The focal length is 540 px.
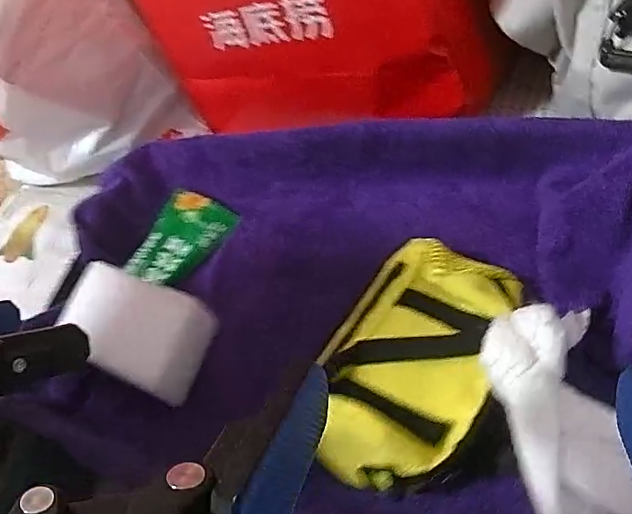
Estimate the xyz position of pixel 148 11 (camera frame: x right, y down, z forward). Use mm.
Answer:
(-130, -167, 348)

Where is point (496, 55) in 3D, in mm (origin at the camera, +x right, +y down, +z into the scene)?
(108, -127, 307)

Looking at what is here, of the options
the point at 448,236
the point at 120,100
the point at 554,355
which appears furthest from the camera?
the point at 120,100

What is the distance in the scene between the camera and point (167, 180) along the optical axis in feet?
1.19

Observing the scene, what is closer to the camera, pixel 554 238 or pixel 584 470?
pixel 584 470

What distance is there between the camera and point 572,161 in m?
0.24

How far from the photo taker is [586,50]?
8.91 inches

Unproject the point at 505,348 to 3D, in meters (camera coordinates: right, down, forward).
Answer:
(0.064, 0.032, 0.175)

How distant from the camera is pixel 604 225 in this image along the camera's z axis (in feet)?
0.68

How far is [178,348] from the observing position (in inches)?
9.94

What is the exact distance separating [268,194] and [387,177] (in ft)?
0.26

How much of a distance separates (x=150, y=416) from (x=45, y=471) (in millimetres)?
66

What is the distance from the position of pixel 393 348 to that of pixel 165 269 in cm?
16.3

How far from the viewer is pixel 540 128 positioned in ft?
0.80

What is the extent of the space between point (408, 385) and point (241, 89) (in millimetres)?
246

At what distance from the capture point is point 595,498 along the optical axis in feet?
0.45

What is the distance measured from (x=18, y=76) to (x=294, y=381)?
0.36 meters

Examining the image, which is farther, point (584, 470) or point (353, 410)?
point (353, 410)

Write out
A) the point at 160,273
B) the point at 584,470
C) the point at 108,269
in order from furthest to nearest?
1. the point at 160,273
2. the point at 108,269
3. the point at 584,470

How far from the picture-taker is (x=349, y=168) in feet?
1.00

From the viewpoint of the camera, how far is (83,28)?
36.4 cm

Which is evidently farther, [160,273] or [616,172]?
[160,273]

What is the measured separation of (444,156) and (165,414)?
0.646 ft
